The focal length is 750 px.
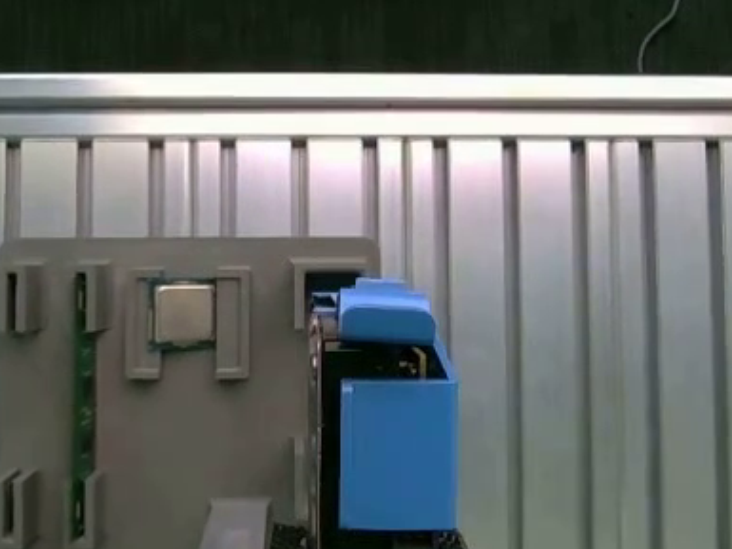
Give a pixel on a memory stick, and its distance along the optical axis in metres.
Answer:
[90, 377], 0.388 metres

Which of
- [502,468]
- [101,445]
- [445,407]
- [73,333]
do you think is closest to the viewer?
[445,407]

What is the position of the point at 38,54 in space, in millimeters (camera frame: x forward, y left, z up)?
(1183, 536, 361)

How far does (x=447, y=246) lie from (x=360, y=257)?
0.172 ft

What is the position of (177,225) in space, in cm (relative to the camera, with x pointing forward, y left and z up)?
(40.9, 10.4, 2.7)

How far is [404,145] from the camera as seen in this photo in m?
0.42

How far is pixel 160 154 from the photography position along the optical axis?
0.41m

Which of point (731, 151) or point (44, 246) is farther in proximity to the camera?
point (731, 151)

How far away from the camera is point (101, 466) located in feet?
1.31

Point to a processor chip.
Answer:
(183,316)

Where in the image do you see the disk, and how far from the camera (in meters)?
(394, 424), 0.124 meters

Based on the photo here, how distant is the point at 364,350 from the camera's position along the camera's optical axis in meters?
0.13

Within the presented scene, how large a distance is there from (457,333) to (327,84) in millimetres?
157

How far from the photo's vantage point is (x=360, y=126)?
41.9 centimetres

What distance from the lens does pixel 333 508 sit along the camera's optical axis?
0.13 metres

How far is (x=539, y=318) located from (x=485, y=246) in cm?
5.0

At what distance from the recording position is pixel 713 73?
1.30 metres

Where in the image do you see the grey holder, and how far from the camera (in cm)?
(164, 435), 40.1 cm

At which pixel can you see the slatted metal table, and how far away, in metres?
(706,396), 0.439 metres

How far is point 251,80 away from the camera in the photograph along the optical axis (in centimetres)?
41.4

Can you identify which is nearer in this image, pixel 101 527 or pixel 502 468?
pixel 101 527
